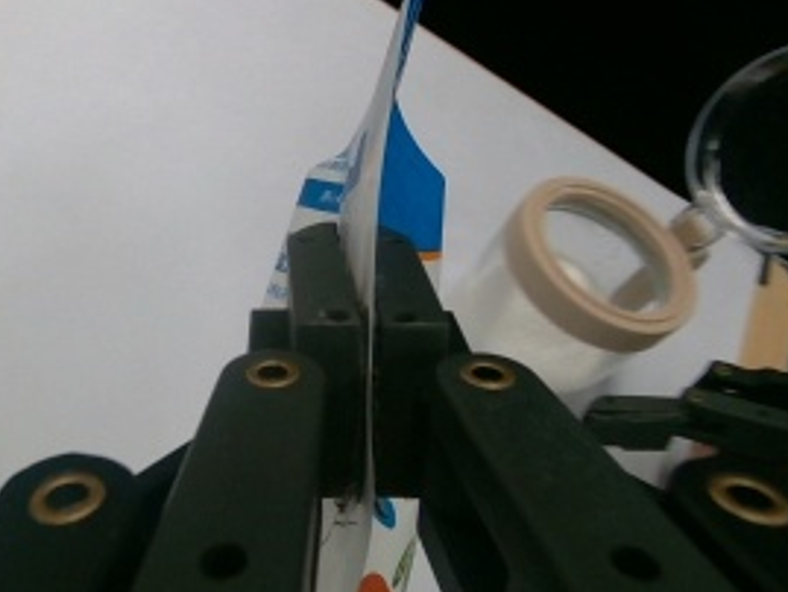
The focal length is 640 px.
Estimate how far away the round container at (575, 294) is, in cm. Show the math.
Actual size ≈ 7.1 cm
Edge pixels: (500, 236), (653, 344)
Apparent size = √((653 − 500)² + (344 − 236)²) = 187 px
Distance from the camera = focal length × actual size ÷ apparent size = 640 × 7.1 ÷ 187 = 24.3 cm
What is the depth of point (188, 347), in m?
0.289
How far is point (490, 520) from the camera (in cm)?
6.2
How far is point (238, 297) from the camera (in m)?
0.311
